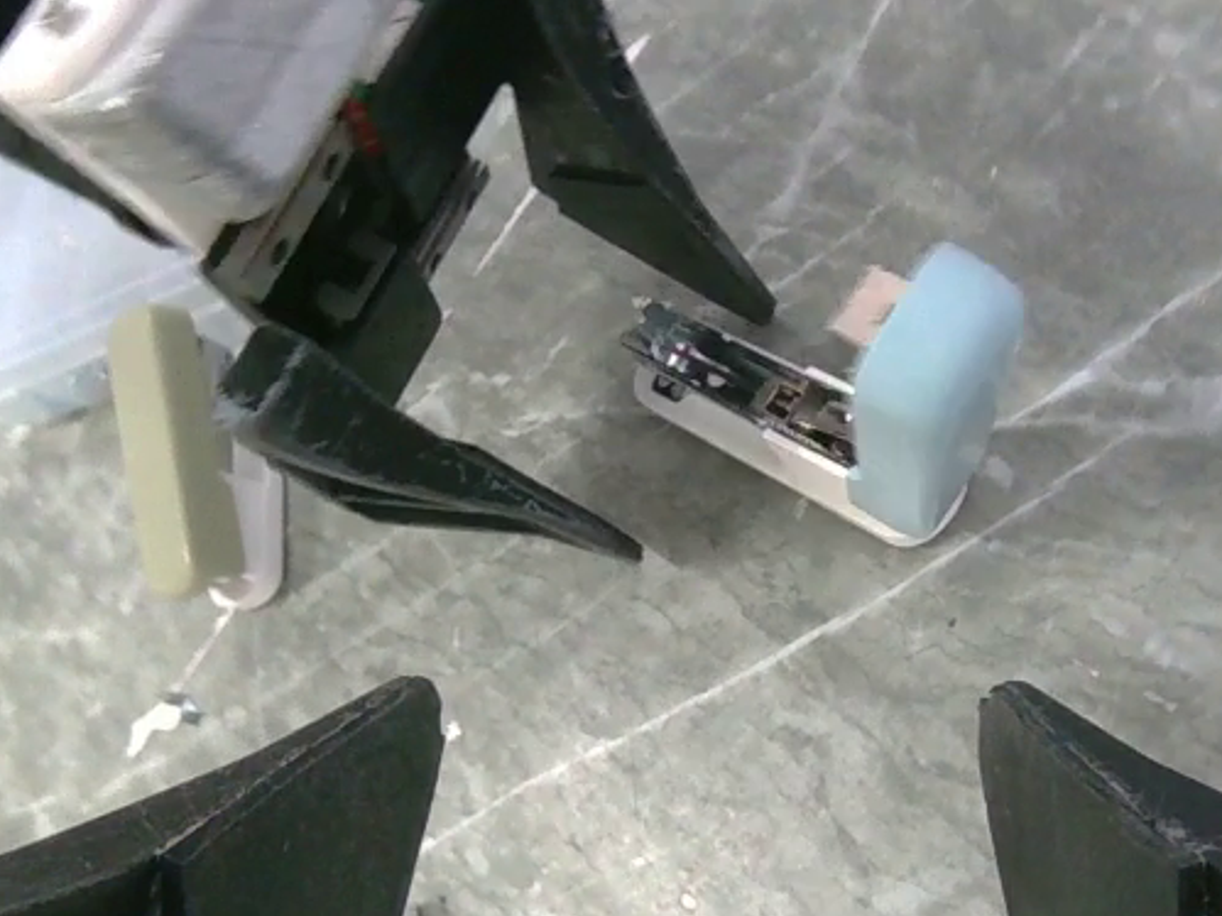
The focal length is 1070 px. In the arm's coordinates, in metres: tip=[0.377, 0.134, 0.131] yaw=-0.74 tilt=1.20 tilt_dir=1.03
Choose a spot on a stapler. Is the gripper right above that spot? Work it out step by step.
Stapler: pixel (907, 412)
Going straight down, the gripper lands at: (963, 776)
Error right in the picture ~ 0.019 m (measured in the arm's xy plane; from this camera angle, the point appears left of the landing spot)
Error up in the picture ~ 0.055 m
Picture right, in the arm's axes = (cos(yaw), sin(yaw)) = (cos(-0.74), sin(-0.74)) = (0.738, -0.674)
Picture up, in the arm's axes = (-sin(yaw), cos(yaw)) = (0.674, 0.738)
Move = error right * picture right + error up * picture up = 0.019 * (0.738, -0.674) + 0.055 * (0.674, 0.738) = (0.051, 0.028) m
Target = tip + move = (0.377, 0.134) + (0.051, 0.028) = (0.428, 0.162) m
Distance to move = sqrt(0.051**2 + 0.028**2) = 0.058 m
Lined up (within 0.02 m)? 0.058 >= 0.02, so no
